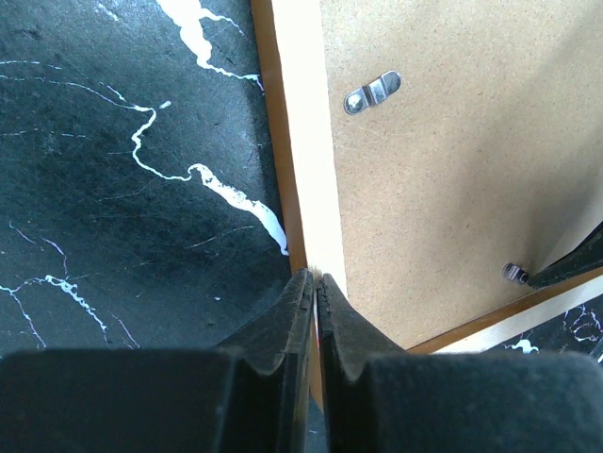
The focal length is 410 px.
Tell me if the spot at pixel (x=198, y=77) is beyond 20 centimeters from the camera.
no

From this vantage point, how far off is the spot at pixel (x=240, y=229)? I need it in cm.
roughly 15.3 centimeters

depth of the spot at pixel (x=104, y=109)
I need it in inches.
roughly 4.9 inches

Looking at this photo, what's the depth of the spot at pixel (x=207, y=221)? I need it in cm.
roughly 14.7 centimeters

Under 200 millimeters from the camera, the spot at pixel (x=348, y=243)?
yes

